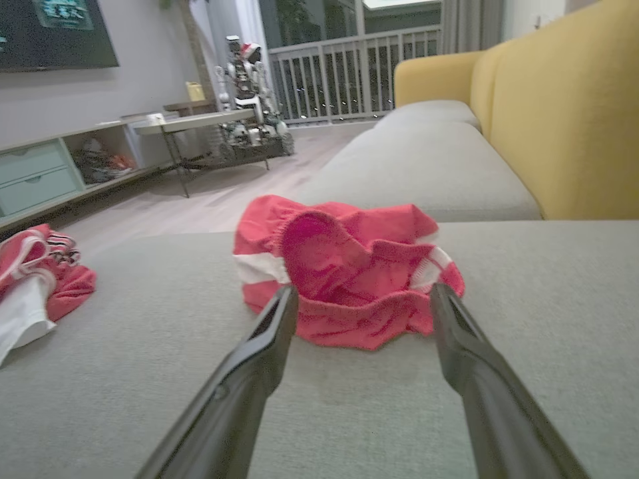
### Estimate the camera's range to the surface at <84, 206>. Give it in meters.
~2.56 meters

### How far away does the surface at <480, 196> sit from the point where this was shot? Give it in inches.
~25 inches

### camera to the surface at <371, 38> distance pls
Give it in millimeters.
~3704 millimeters

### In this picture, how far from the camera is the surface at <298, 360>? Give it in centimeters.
~26 centimeters

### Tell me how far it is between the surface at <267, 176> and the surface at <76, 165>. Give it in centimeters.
~127 centimeters

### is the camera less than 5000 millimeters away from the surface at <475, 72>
Yes

